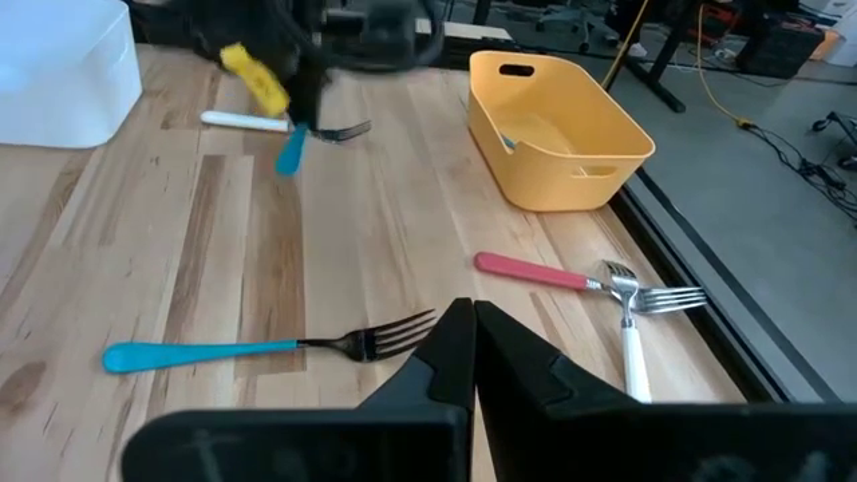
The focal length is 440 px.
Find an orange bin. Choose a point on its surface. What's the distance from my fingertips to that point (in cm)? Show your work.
Where the fingertips would meet: at (479, 315), depth ≈ 10.9 cm
Orange bin: at (555, 173), depth ≈ 39.2 cm
Forward = object depth - fingertip depth = 39.2 - 10.9 = 28.3 cm
Right of the fingertips ≈ 9.6 cm
Down from the fingertips ≈ -7.9 cm
Total distance = sqrt(forward^2 + right^2 + down^2) = sqrt(28.3^2 + 9.6^2 + (-7.9)^2) = 30.9 cm
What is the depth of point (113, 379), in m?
0.253
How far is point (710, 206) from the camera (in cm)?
216.4
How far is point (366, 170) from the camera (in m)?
0.434
